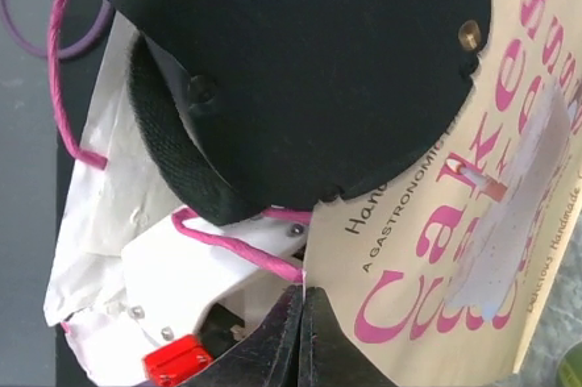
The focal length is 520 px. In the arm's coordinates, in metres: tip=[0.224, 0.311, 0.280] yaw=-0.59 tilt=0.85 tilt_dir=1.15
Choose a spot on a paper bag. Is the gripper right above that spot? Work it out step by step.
Paper bag: at (437, 265)
Where the gripper would land: (385, 244)
Offset right in the picture: about 0.038 m
Offset up in the picture: about 0.005 m, ignoring height (the point only appears below the landing spot because of the viewpoint)
Picture right, in the arm's axes = (cos(yaw), sin(yaw)) = (cos(-0.59), sin(-0.59)) = (0.831, -0.556)
Picture up, in the arm's axes = (-sin(yaw), cos(yaw)) = (0.556, 0.831)
Move = offset right * picture right + offset up * picture up = 0.038 * (0.831, -0.556) + 0.005 * (0.556, 0.831) = (0.034, -0.017) m
Target = tip + move = (0.224, 0.311) + (0.034, -0.017) = (0.258, 0.294) m
Length of the move = sqrt(0.034^2 + (-0.017)^2) = 0.038 m
Lined up (within 0.02 m)? 0.038 >= 0.02, so no
